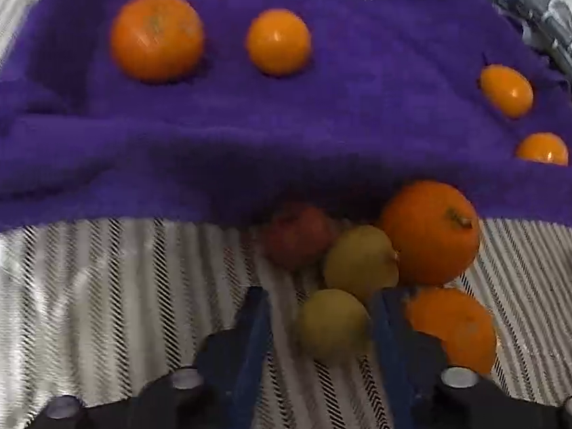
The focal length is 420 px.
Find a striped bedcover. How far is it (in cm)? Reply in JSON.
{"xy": [9, 317], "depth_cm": 9.8}
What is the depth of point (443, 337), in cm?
12.3
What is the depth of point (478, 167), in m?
0.17
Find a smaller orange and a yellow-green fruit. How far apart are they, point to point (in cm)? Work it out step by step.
Smaller orange: at (280, 39), depth ≈ 18.1 cm
Yellow-green fruit: at (362, 259), depth ≈ 13.6 cm
Difference across the image ≈ 9.8 cm
Depth difference = 18.1 − 13.6 = 4.5 cm
Total distance = √(difference across the image² + depth difference²) = √(9.8² + 4.5²) = 10.8 cm
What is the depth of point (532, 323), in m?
0.18
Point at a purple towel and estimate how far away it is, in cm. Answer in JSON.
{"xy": [62, 140], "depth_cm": 10.0}
